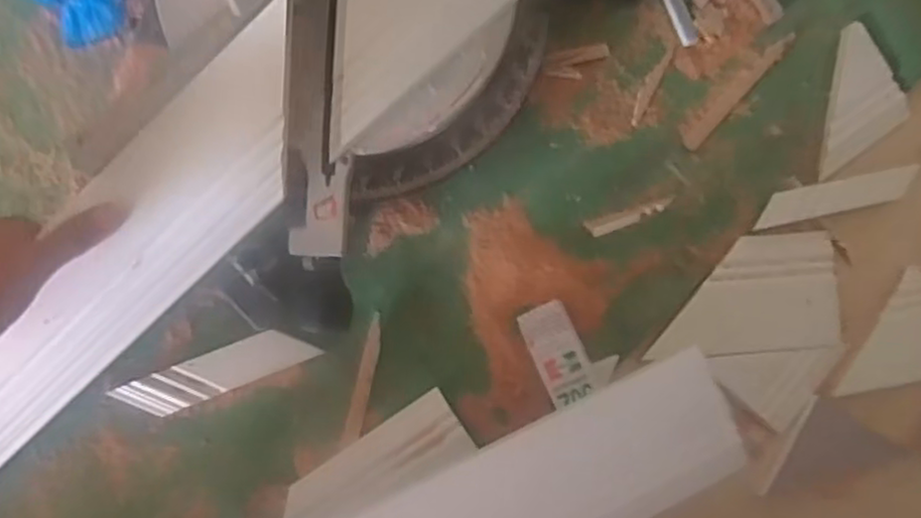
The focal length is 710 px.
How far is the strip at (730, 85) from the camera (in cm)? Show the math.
Opposite edges: (791, 33), (686, 149)
Physical span ≈ 13.6 cm
Span in the image = √((791 - 686)² + (149 - 33)²) = 156 px
Distance = focal length · physical span / span in the image = 710 · 13.6 / 156 = 61.9 cm
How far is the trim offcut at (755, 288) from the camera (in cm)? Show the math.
Opposite edges: (645, 355), (840, 341)
Physical span ≈ 16.5 cm
Span in the image = √((840 - 645)² + (355 - 341)²) = 196 px
Distance = focal length · physical span / span in the image = 710 · 16.5 / 196 = 59.8 cm
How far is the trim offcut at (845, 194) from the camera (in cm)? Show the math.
Opposite edges: (759, 216), (913, 180)
Physical span ≈ 13.6 cm
Span in the image = √((913 - 759)² + (216 - 180)²) = 158 px
Distance = focal length · physical span / span in the image = 710 · 13.6 / 158 = 61.1 cm
